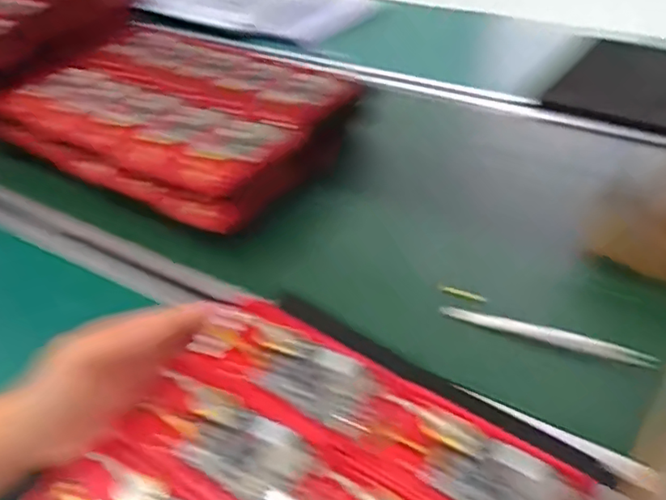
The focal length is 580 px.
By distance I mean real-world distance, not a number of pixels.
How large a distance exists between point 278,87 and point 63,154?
240mm

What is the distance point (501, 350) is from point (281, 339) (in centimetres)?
26.9

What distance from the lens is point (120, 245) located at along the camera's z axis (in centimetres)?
53.0

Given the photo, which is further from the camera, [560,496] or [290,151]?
[290,151]

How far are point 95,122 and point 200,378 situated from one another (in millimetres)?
353

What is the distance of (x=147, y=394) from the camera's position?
363 mm

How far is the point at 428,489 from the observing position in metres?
0.319

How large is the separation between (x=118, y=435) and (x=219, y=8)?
3.110 feet

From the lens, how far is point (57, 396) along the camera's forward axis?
32.6cm

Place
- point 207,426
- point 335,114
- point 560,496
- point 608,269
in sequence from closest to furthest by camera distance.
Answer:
point 560,496, point 207,426, point 608,269, point 335,114

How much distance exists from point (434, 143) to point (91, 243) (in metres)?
0.354

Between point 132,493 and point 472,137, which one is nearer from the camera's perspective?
point 132,493

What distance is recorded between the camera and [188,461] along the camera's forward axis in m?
0.331

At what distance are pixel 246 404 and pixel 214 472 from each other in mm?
47

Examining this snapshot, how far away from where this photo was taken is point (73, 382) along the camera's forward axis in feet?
1.061

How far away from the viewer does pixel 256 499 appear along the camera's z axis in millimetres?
318

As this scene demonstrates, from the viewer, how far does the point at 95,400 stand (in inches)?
13.09

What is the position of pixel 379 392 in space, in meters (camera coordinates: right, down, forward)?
(0.029, 0.089, 0.363)

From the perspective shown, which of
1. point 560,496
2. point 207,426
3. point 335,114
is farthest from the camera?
point 335,114

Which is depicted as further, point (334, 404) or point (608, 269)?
point (608, 269)

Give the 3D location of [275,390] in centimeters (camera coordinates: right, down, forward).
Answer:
(-3.7, 8.9, 36.9)

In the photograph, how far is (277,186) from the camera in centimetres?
52.2

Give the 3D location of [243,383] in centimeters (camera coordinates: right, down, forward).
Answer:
(-5.8, 8.6, 37.1)
